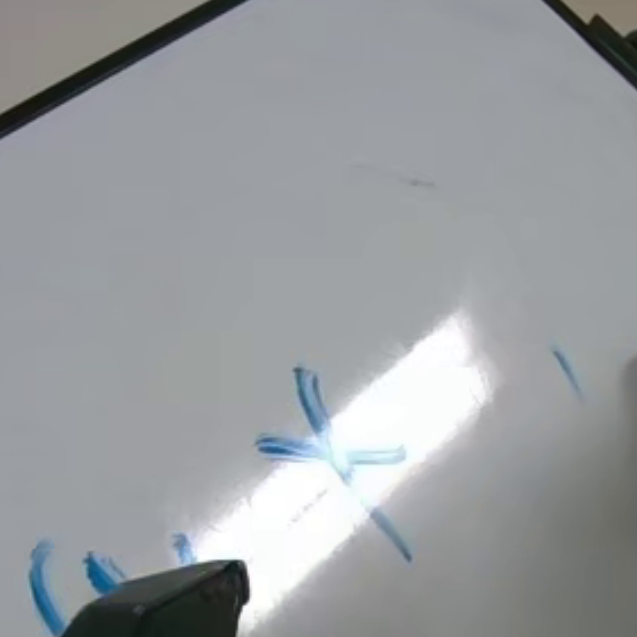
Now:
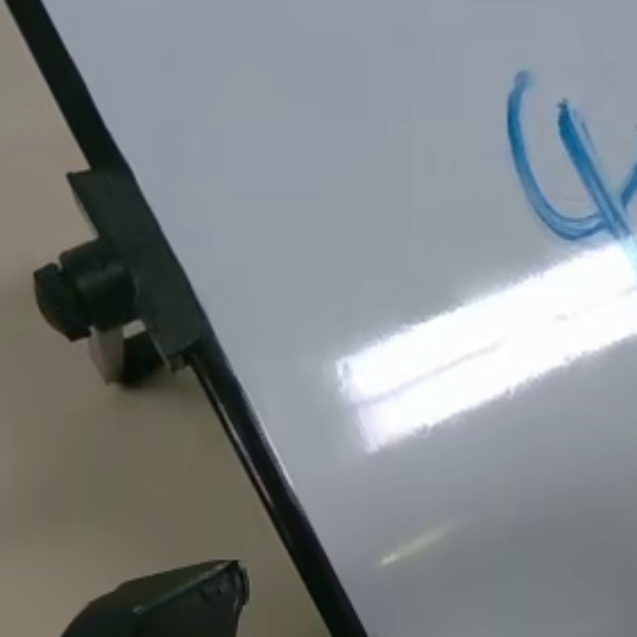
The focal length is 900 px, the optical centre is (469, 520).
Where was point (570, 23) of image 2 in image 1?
[76, 471]
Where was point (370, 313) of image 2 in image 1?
out of view
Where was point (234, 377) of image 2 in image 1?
out of view
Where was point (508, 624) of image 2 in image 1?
out of view
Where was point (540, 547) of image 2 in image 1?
out of view
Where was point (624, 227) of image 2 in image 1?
out of view
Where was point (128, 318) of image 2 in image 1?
out of view
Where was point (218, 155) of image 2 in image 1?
out of view
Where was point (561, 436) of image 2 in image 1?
out of view
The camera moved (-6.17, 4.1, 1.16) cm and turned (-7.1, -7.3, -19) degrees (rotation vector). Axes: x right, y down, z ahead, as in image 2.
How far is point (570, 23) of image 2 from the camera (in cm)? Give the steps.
Same point in image 1: (76, 471)
Lens distortion: too large to triangulate
Depth by eye ≈ 16.5 cm
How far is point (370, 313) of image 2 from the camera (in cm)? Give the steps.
Same point in image 1: out of view, so can't triangulate
Depth by eye ≈ 14.9 cm
